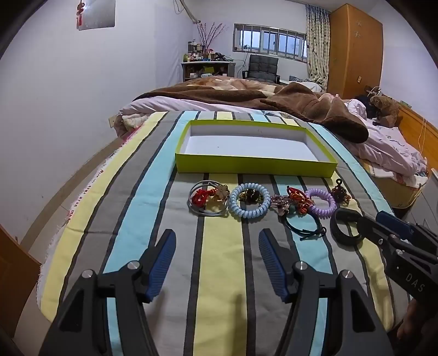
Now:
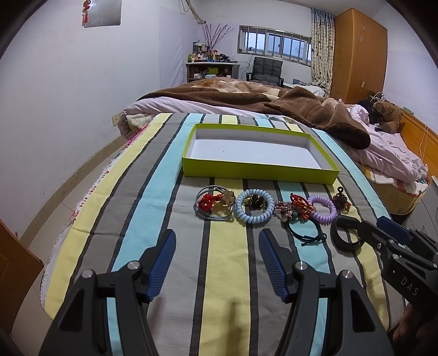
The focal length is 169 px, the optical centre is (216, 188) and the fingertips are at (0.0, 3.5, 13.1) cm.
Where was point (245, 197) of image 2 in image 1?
[240, 191]
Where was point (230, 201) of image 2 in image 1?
[224, 195]
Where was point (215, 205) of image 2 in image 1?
[209, 200]
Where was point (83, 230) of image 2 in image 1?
[77, 230]
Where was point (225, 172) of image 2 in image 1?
[220, 167]
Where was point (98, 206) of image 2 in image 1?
[92, 205]
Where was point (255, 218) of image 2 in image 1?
[251, 213]
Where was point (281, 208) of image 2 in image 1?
[278, 202]
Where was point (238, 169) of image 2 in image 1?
[233, 163]
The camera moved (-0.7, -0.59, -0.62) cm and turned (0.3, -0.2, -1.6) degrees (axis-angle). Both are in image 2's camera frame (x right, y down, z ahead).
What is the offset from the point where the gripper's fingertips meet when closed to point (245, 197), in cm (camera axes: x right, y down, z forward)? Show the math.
Match in image 1: (240, 191)
Lens distortion: small
Corrected for the turn = (240, 191) rotated by (-0.3, 0.2, 1.6) degrees = (240, 193)
Shift in x = 240 − 245 = -5 px, too small to triangulate
Depth by eye ≈ 22.7 cm
Right of the camera = (x − centre x) × depth ÷ focal length = (245 − 216) × 22.7 ÷ 169 = 3.9 cm
Down from the camera = (y − centre y) × depth ÷ focal length = (197 − 188) × 22.7 ÷ 169 = 1.2 cm
From the fingertips = (right, down, depth) − fingertips = (3.9, 1.2, 22.7) − (0.0, 3.5, 13.1) = (3.9, -2.3, 9.6) cm
If I closed now, would that point be between the fingertips? no
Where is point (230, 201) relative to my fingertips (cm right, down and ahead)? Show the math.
Match in image 1: (224, 195)
Lens distortion: small
Corrected for the turn = (224, 195) rotated by (-0.3, 0.2, 1.6) degrees = (224, 196)
Shift in x = 224 − 230 = -6 px, too small to triangulate
Depth by eye ≈ 20.8 cm
Right of the camera = (x − centre x) × depth ÷ focal length = (230 − 216) × 20.8 ÷ 169 = 1.7 cm
Down from the camera = (y − centre y) × depth ÷ focal length = (201 − 188) × 20.8 ÷ 169 = 1.6 cm
From the fingertips = (right, down, depth) − fingertips = (1.7, 1.6, 20.8) − (0.0, 3.5, 13.1) = (1.7, -1.9, 7.7) cm
If I closed now, would that point be between the fingertips? no
